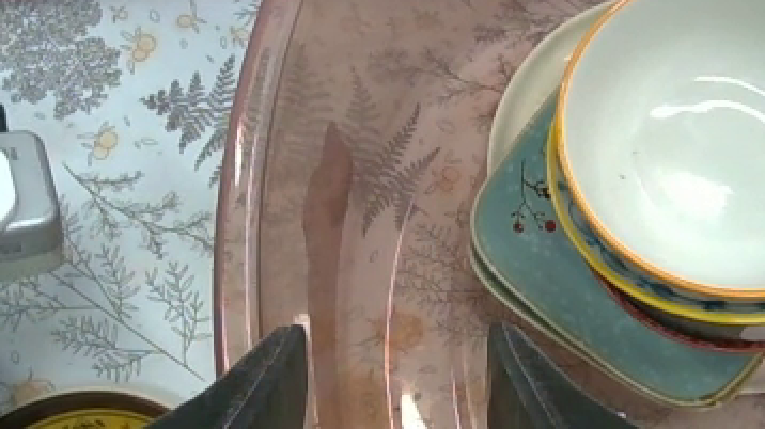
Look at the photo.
Should the camera pan right to bring the cream bowl at (x=751, y=131) to the centre of the shot?

yes

Is less or more of the cream bowl at (x=751, y=131) found on the photo's left half than on its right half?

less

